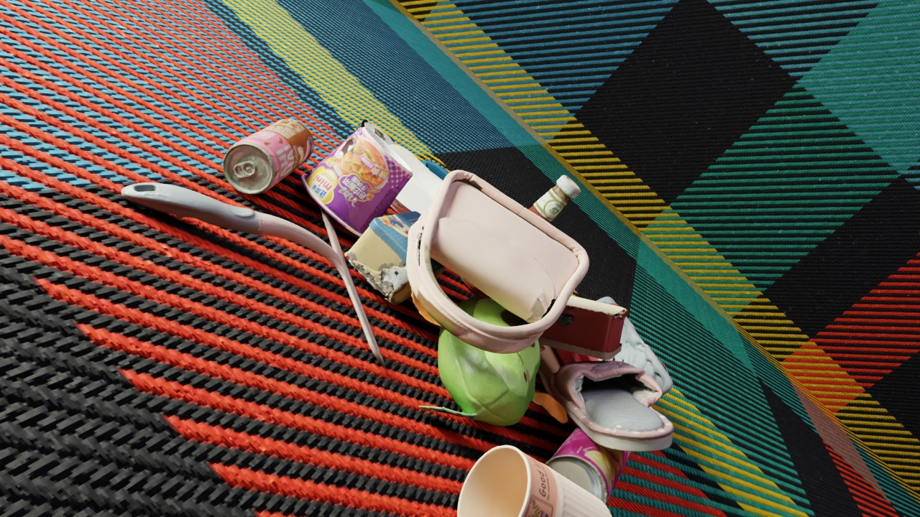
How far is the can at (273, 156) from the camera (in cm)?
74.2
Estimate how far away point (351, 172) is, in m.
0.74
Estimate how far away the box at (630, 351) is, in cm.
96.4
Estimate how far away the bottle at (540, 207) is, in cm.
92.0
